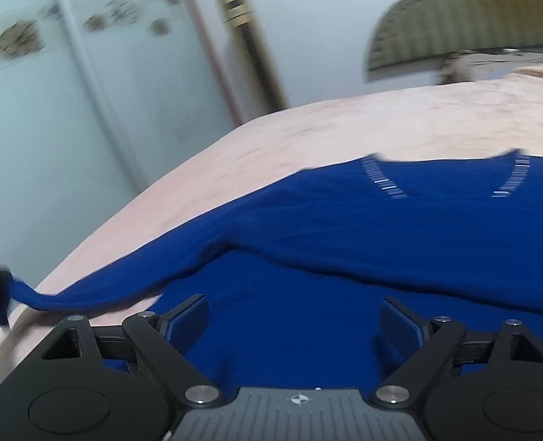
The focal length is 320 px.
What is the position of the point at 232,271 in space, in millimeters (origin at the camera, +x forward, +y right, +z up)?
(295, -36, -47)

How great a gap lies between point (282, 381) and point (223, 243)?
0.172 m

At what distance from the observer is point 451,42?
110.1 centimetres

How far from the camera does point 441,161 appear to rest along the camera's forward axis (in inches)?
13.03

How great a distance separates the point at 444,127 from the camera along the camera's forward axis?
41.7 centimetres

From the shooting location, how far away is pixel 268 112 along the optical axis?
1.351 metres

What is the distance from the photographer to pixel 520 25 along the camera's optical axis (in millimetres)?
907

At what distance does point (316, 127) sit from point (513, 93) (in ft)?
1.329

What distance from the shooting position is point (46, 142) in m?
0.800

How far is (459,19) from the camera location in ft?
3.372

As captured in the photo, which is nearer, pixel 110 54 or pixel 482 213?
pixel 482 213

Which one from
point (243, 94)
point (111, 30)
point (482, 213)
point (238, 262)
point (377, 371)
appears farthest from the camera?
point (243, 94)

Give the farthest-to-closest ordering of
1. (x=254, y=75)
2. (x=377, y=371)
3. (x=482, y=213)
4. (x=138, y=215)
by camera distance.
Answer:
(x=254, y=75)
(x=138, y=215)
(x=482, y=213)
(x=377, y=371)

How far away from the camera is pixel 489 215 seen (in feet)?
0.665

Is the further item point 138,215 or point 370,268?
point 138,215

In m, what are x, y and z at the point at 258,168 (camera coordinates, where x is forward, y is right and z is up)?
(0.535, -0.022, 0.086)

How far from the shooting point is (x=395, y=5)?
3.652 feet

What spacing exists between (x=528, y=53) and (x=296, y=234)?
55.15 inches

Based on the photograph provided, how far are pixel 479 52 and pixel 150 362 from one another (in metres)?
1.520

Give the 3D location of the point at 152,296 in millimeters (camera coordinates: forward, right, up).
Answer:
(291, -114, -72)

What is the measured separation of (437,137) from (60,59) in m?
1.111

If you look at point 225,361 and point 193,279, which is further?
point 193,279

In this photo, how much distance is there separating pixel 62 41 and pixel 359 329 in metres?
1.199
